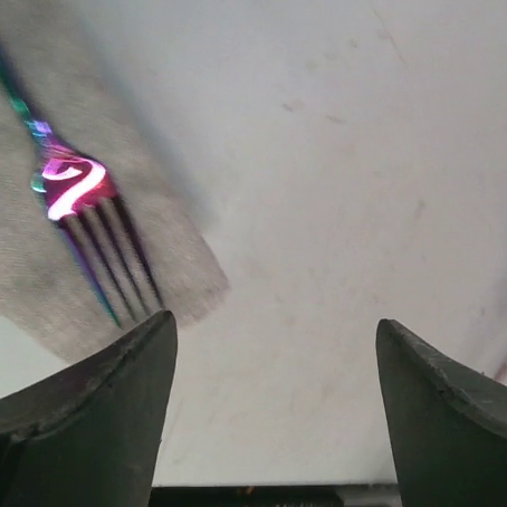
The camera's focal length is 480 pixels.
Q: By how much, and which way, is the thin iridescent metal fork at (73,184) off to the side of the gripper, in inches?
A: Close to 2.8 inches to the left.
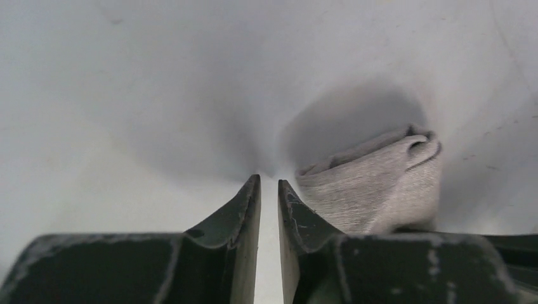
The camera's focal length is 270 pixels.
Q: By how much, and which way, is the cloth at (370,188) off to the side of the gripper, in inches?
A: Close to 2.3 inches to the right.
